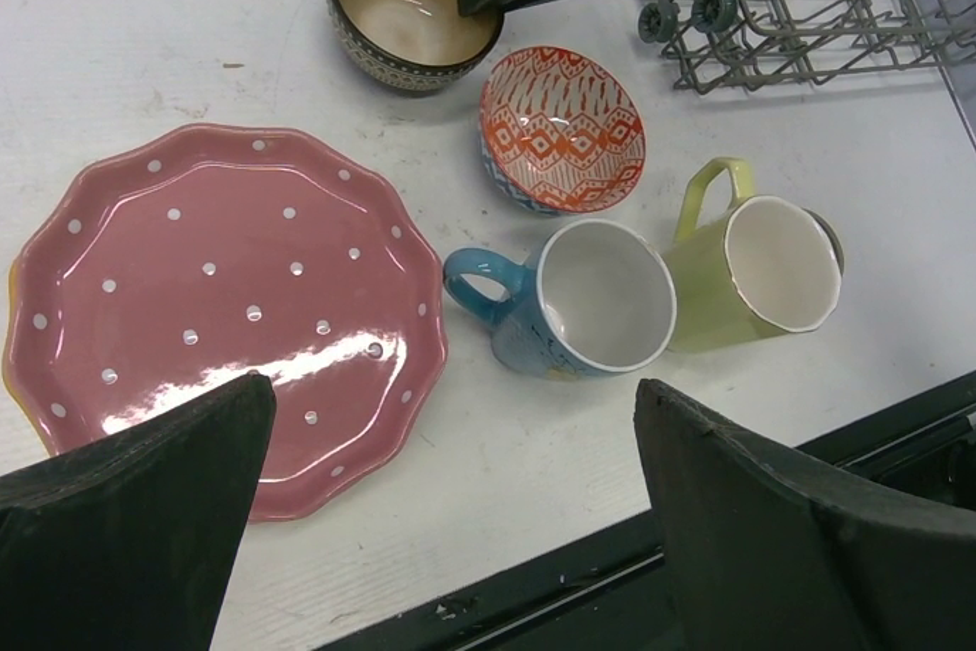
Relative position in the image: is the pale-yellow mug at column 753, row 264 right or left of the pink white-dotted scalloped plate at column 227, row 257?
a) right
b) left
a
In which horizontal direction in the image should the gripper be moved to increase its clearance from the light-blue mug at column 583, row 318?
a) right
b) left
b
